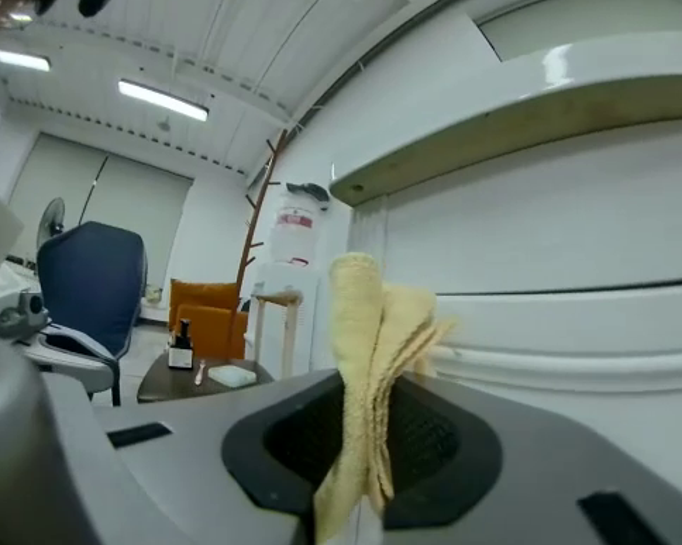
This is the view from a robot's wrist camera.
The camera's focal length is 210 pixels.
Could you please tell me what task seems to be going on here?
Possibly wiping a white surface
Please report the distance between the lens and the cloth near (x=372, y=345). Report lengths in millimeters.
89 millimetres
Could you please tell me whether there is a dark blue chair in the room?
Yes, there is.
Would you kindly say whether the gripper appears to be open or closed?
The gripper appears to be closed around something it is holding.
